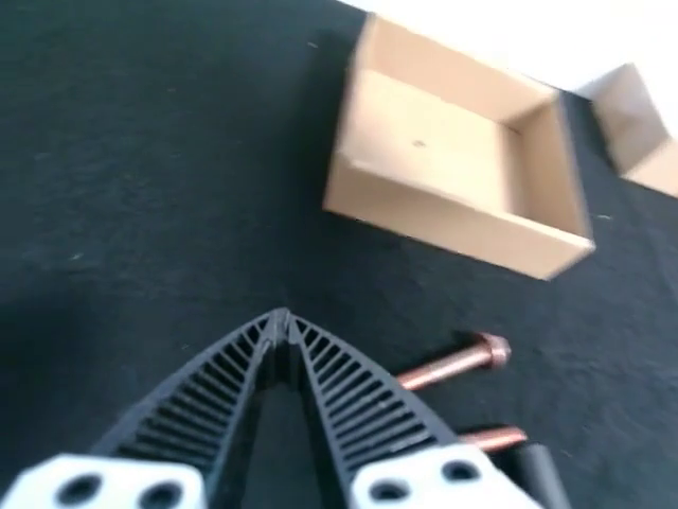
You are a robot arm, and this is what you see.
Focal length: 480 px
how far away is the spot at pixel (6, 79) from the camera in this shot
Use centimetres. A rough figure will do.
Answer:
approx. 27 cm
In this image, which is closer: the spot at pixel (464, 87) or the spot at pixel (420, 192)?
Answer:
the spot at pixel (420, 192)
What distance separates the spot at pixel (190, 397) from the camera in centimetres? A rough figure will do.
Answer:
approx. 10 cm
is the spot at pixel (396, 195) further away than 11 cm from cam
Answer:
yes
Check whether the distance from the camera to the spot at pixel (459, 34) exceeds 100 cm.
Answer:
no
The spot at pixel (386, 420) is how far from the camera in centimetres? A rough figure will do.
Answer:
approx. 9 cm
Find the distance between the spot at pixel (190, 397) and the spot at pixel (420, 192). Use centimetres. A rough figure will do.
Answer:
approx. 18 cm
